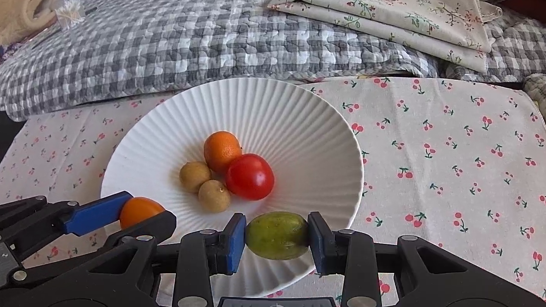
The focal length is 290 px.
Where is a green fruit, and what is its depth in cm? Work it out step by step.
Position in the image: (277, 235)
Edges: (277, 211), (277, 260)
Size in the image = 260 - 211 = 49 px
Actual size ~ 2.3 cm
Depth = focal length * actual size / size in the image = 290 * 2.3 / 49 = 13.6 cm
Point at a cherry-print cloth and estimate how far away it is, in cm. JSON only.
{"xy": [452, 161], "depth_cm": 24.4}
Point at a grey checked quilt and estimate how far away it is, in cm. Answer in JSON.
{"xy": [184, 45], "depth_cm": 34.8}
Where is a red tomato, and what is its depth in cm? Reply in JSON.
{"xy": [250, 177], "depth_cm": 22.2}
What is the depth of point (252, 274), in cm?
17.2
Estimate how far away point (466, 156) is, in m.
0.245
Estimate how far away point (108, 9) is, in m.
0.503
